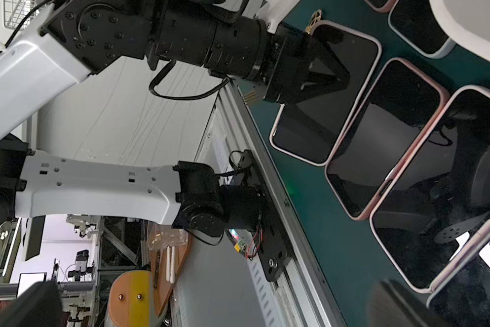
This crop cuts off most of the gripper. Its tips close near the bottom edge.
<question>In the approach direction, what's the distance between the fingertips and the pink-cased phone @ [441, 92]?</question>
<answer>The pink-cased phone @ [441, 92] is 197 millimetres ahead.</answer>
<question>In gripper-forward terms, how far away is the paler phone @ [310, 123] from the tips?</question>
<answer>326 millimetres.</answer>
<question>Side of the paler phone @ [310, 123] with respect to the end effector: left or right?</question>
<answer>For the paler phone @ [310, 123], it's right.</answer>
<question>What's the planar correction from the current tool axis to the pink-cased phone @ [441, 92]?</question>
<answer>It's 196 millimetres to the right and 21 millimetres down in the gripper's frame.</answer>
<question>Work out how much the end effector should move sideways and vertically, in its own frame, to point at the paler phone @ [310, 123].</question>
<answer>The in-plane displacement from the gripper axis to the paler phone @ [310, 123] amounts to 136 millimetres to the right and 116 millimetres down.</answer>
